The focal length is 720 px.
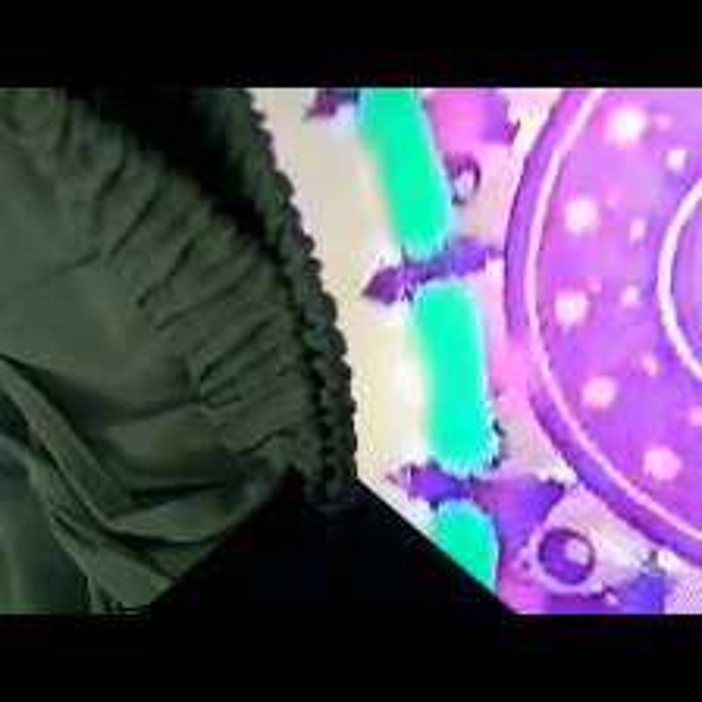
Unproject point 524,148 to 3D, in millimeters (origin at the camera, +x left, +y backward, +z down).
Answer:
(-57, -187, -63)

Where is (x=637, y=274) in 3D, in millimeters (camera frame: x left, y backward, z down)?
(-81, -176, -28)

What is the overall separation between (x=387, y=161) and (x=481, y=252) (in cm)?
4.1

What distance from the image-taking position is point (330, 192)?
227mm

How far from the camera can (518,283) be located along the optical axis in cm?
19.5

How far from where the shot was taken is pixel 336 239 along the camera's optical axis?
8.98 inches

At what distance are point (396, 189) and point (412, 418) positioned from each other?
2.73 inches

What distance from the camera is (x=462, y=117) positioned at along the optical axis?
7.74 inches

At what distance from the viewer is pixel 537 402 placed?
0.199 metres

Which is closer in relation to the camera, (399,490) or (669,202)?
(669,202)

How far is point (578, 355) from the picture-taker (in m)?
0.189

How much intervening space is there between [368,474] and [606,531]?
0.075 metres

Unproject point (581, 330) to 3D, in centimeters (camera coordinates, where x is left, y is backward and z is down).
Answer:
(-7.2, -18.8, -1.5)

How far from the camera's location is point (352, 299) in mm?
229

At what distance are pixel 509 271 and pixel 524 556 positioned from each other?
0.271 feet

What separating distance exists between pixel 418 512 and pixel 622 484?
63 millimetres

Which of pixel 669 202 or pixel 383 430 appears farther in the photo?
pixel 383 430

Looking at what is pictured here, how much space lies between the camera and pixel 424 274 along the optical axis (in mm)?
212

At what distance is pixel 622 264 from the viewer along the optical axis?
0.178 metres

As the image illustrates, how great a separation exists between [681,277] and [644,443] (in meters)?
0.042
